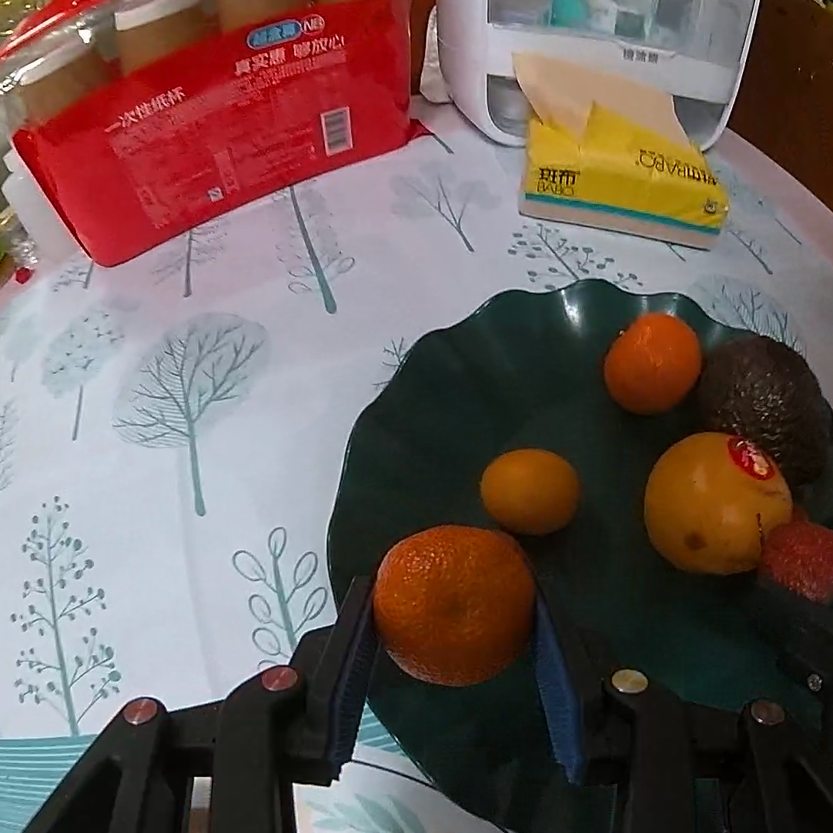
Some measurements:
If the fingers spread to 2 cm, is the small orange at (529, 491) too wide for them? Return a boolean.
true
Which way along the image's horizontal axis does the large mandarin at (454, 605) need to go to meet the yellow tissue pack at (620, 174)? Reply with left or right.
right
Which direction on screen, down or up, brings the avocado at (762, 405) to the large mandarin at (454, 605)?
down
In camera terms, the target is the large mandarin at (454, 605): what left/right, up/down and forward/back move should the small orange at (529, 491) make to get there? Measure in centimetres.
left by 2.6 cm, down by 2.1 cm and back by 6.0 cm
